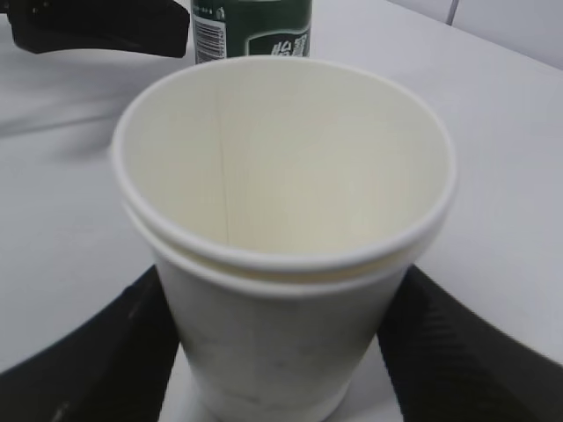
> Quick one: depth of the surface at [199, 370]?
114 mm
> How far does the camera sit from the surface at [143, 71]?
353 mm
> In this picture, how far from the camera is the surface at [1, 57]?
374 mm
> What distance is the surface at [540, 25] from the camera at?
393 mm
